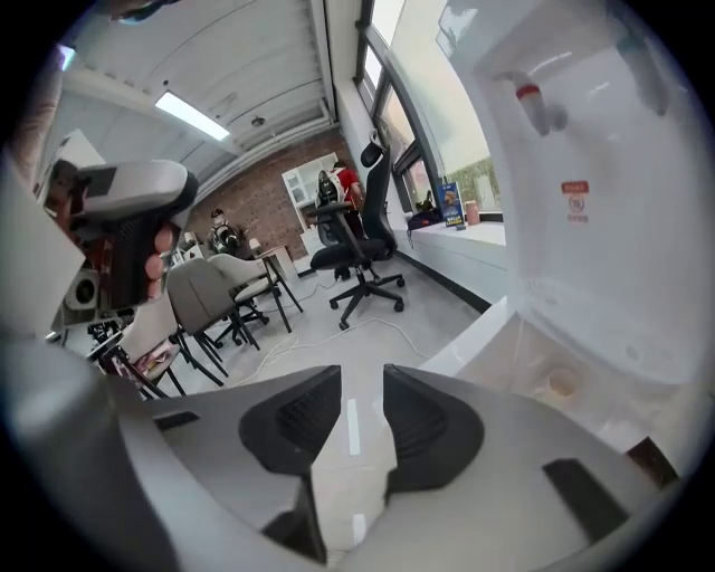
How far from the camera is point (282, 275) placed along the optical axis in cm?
274.1

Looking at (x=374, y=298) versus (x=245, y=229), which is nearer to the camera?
(x=374, y=298)

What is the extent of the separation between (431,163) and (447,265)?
82.6 centimetres

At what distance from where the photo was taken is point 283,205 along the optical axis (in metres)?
2.844

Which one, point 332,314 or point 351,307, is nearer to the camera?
point 351,307

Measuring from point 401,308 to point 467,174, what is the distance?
39.75 inches

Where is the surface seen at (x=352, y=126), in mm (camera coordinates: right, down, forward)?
(-113, -2065, 1739)

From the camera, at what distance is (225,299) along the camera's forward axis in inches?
40.52

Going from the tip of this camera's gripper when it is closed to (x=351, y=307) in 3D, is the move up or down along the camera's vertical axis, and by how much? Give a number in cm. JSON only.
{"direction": "down", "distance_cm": 10.7}

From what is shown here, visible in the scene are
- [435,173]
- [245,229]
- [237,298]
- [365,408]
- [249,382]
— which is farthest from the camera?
[245,229]

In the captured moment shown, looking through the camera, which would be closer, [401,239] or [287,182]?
[401,239]

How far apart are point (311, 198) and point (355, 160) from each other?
98.2 cm

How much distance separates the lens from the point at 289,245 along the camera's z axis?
3.105 m

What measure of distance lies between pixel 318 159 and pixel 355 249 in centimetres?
255.5

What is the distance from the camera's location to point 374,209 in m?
0.990

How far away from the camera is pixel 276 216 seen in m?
2.910

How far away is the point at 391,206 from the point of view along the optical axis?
205.9 centimetres

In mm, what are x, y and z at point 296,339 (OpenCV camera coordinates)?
(-485, 414, 1193)

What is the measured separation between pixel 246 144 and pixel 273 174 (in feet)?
2.619

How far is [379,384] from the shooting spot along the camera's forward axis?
0.647 m

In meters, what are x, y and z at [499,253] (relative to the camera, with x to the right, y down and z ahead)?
(0.505, -0.113, 0.509)

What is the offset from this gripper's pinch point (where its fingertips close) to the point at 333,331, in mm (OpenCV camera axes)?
(-183, 272, 1025)

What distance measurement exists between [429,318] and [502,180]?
827 mm

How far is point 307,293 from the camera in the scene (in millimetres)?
2105

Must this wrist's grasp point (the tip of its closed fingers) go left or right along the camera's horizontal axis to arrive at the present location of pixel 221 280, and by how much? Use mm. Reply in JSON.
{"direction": "left", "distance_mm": 992}

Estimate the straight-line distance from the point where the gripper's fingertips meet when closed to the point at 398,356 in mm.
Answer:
726

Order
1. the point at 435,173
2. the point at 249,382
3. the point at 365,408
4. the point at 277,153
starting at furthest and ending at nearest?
1. the point at 277,153
2. the point at 435,173
3. the point at 249,382
4. the point at 365,408
